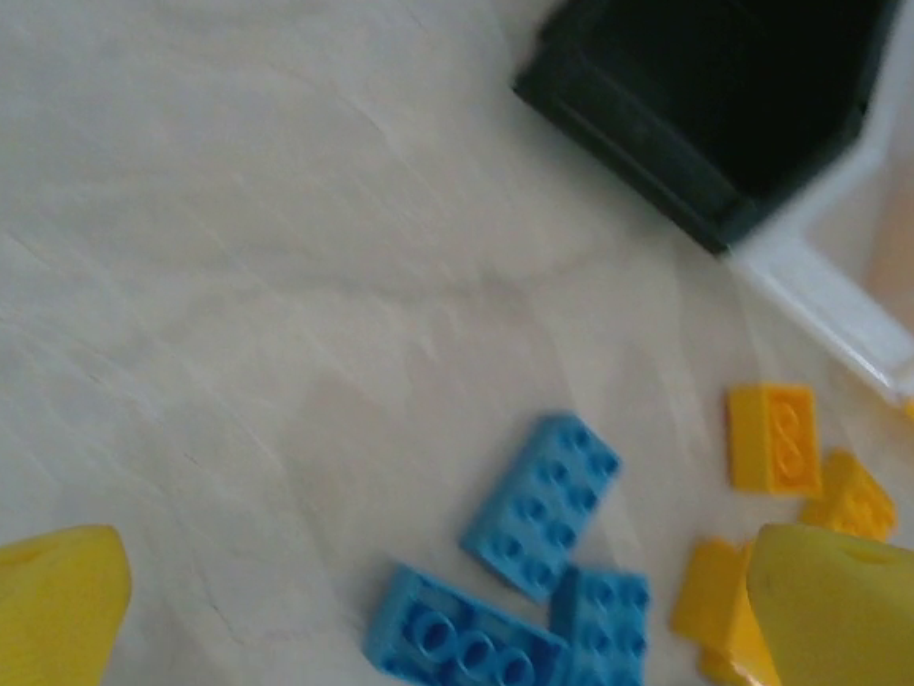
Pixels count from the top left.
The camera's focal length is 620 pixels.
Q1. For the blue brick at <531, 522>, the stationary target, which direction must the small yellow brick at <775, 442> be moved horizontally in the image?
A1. Left.

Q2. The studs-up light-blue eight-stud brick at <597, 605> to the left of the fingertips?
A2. No.

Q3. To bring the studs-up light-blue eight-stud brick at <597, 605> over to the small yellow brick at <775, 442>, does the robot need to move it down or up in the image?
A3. Up.

